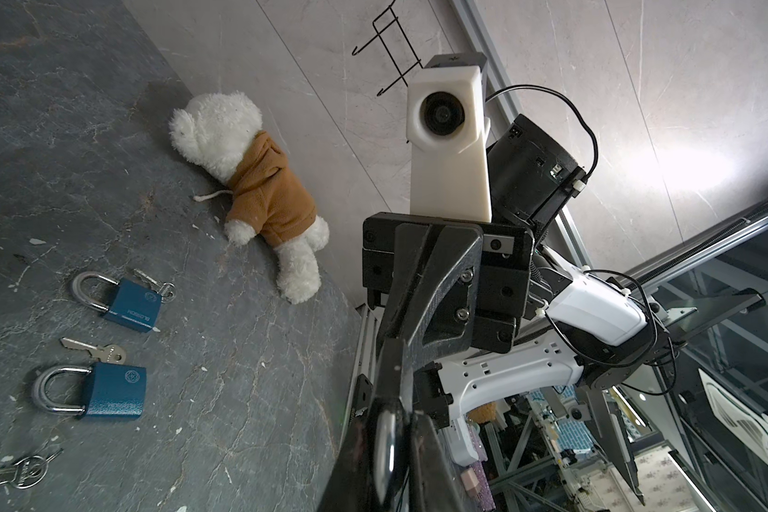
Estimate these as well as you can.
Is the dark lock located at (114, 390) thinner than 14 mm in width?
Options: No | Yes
No
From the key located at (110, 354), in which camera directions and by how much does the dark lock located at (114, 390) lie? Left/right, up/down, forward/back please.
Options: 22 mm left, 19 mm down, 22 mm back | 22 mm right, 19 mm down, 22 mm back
22 mm right, 19 mm down, 22 mm back
